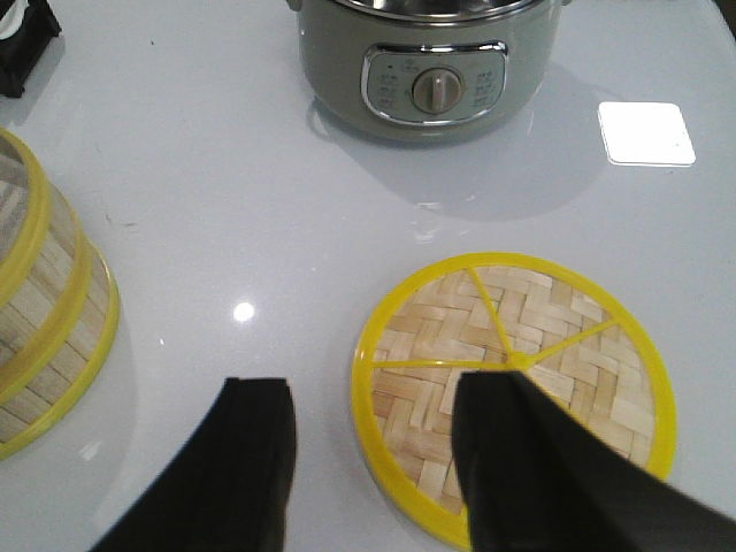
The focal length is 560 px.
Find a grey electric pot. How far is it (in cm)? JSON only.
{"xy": [409, 69], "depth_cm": 45.6}
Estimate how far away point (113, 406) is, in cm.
40.9
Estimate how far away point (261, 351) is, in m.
0.433
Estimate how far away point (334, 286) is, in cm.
46.6
